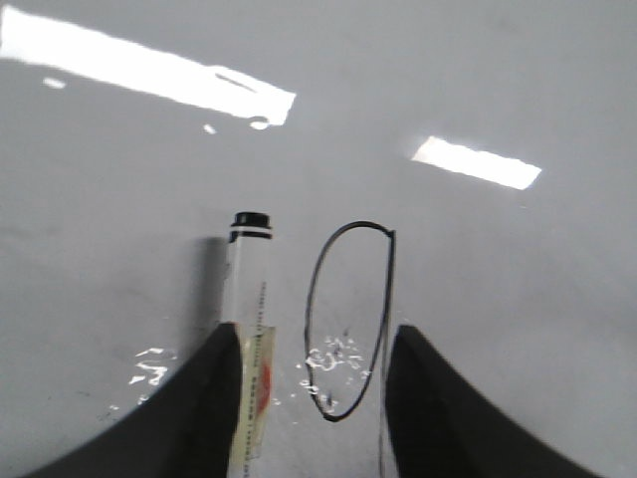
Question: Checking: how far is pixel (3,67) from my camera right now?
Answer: 15.3 centimetres

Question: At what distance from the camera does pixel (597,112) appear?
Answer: 39.0 centimetres

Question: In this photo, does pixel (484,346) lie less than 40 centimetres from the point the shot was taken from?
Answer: Yes

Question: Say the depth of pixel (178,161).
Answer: 18.3 centimetres

